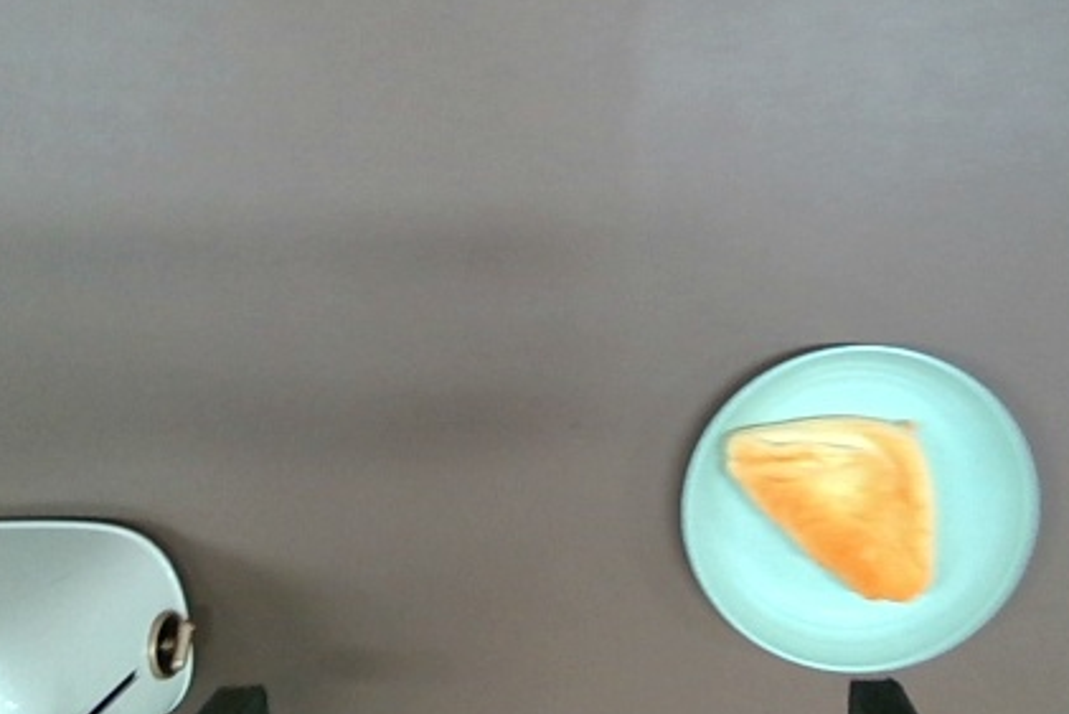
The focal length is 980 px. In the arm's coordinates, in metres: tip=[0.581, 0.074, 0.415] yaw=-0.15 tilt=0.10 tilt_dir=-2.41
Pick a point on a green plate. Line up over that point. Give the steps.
Green plate: pixel (763, 583)
Going straight down, the gripper lands at: (660, 285)
Offset right in the picture ≈ 0.058 m
Offset up in the picture ≈ -0.178 m
Picture right, in the arm's axes = (cos(yaw), sin(yaw)) = (cos(-0.15), sin(-0.15)) = (0.989, -0.149)
Picture up, in the arm's axes = (-sin(yaw), cos(yaw)) = (0.149, 0.989)
Move = offset right × picture right + offset up × picture up = 0.058 × (0.989, -0.149) + (-0.178) × (0.149, 0.989) = (0.031, -0.185) m
Goal = tip + move = (0.581, 0.074) + (0.031, -0.185) = (0.612, -0.111) m
Distance to move = √(0.031² + (-0.185)²) = 0.188 m
Already lined up (within 0.02 m)? 0.188 ≥ 0.02, so no
